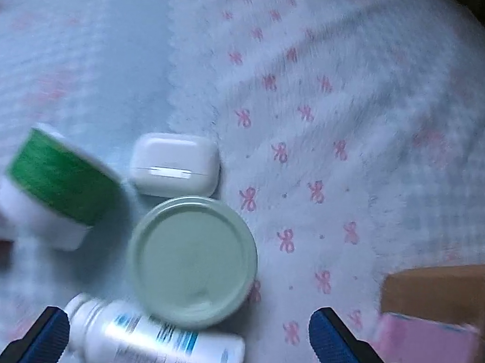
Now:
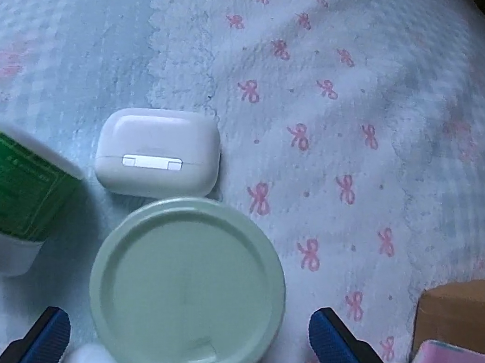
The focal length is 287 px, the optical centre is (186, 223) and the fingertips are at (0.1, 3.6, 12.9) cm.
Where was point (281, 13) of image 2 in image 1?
[273, 48]
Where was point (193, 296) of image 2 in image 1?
[196, 262]
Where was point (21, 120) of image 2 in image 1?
[70, 137]
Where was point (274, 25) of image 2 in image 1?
[267, 60]
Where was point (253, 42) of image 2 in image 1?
[249, 76]
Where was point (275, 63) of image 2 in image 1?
[265, 93]
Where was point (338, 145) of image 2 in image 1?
[312, 158]
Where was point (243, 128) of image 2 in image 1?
[238, 147]
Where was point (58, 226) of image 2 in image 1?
[102, 215]
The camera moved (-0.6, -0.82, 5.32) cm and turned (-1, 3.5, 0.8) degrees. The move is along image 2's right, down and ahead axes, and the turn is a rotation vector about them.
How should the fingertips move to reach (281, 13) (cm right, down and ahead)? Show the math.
Match in image 1: (273, 48)
Lens distortion: too large to triangulate
Estimated depth ≈ 14.6 cm
Right of the camera ≈ 6.4 cm
Down from the camera ≈ -14.1 cm
From the fingertips = (right, down, depth) - fingertips = (6.4, -14.1, 14.6) - (0.1, 3.6, 12.9) = (6.3, -17.7, 1.7) cm
Would closing now pinch that exact spot? no
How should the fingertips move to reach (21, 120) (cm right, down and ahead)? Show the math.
Match in image 1: (70, 137)
Lens distortion: too large to triangulate
Estimated depth ≈ 14.7 cm
Right of the camera ≈ -10.2 cm
Down from the camera ≈ -6.4 cm
From the fingertips = (right, down, depth) - fingertips = (-10.2, -6.4, 14.7) - (0.1, 3.6, 12.9) = (-10.3, -10.0, 1.8) cm
Would closing now pinch that exact spot? no
